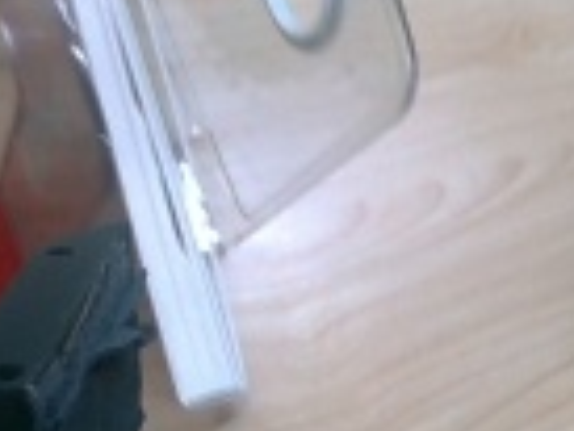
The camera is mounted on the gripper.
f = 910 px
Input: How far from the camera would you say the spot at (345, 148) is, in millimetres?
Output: 274 mm
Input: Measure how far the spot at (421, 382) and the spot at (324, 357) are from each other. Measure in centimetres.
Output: 4.5 cm
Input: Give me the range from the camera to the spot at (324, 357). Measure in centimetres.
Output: 36.2 cm
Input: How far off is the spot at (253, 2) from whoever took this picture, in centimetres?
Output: 29.7 cm
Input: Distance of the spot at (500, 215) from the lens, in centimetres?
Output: 42.2 cm
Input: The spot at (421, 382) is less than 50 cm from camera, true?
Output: yes
